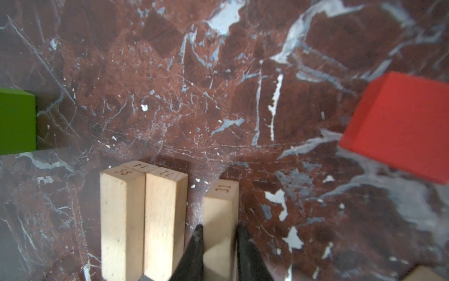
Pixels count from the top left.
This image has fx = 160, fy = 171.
**Question:** Viewing this photo on a small screen that starts at the top and scrolls down, which of the single pale bar or the red cube at (398, 126) comes into view last?
**Answer:** The single pale bar

**Question:** Of the single pale bar or the red cube at (398, 126), which would a left-moving sweep hit last?
**Answer:** The single pale bar

**Question:** Shifting the single pale bar which way, right or left in the camera view, would widen the horizontal gap between it and the red cube at (398, 126)?
**Answer:** Left

**Question:** Which is safer from a crop that removes the top part of the photo, the red cube at (398, 126) or the single pale bar?
**Answer:** The single pale bar

